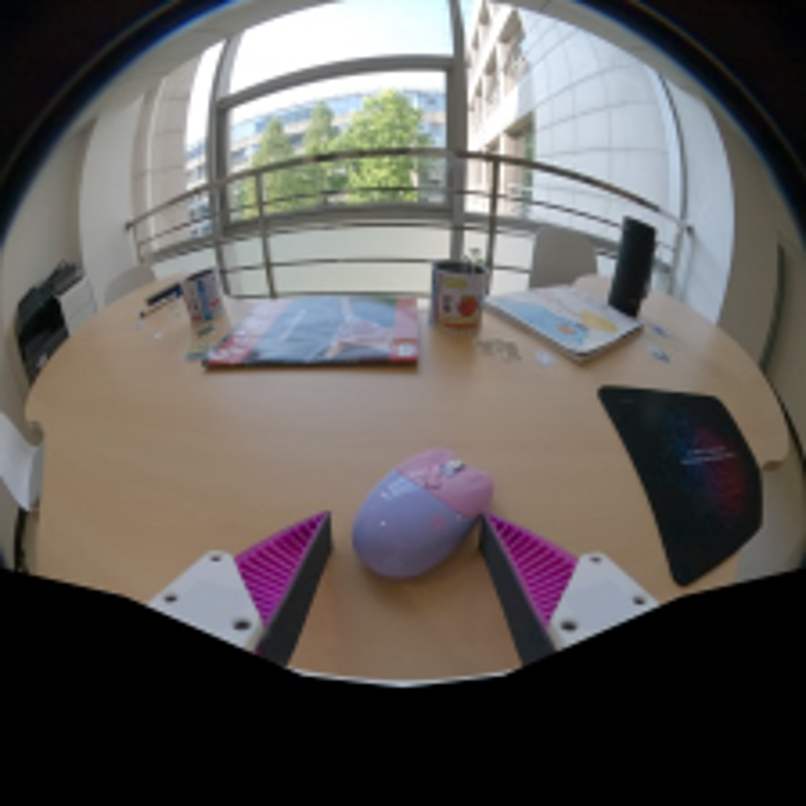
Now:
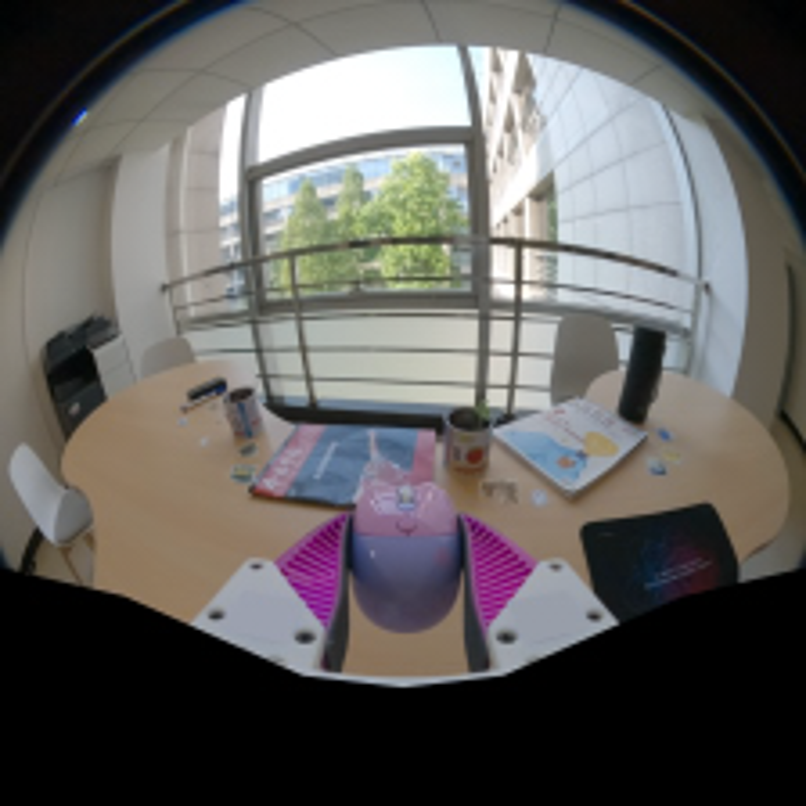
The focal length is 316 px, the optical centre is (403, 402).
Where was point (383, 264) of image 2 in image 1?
[352, 177]
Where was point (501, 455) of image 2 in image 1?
[494, 320]
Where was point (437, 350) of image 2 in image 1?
[407, 261]
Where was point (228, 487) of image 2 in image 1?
[183, 369]
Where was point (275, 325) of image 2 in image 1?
[239, 244]
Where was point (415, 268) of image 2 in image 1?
[386, 179]
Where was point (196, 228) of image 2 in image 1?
[161, 167]
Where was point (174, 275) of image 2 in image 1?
[138, 212]
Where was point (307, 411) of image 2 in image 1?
hidden
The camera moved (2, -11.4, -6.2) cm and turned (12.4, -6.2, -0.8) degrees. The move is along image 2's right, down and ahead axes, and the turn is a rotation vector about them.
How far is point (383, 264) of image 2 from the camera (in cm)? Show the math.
In image 1: (352, 177)
Lens distortion: too large to triangulate
Estimated depth ≈ 165.8 cm
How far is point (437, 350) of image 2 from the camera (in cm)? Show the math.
In image 1: (407, 261)
Lens distortion: too large to triangulate
Estimated depth ≈ 177.2 cm
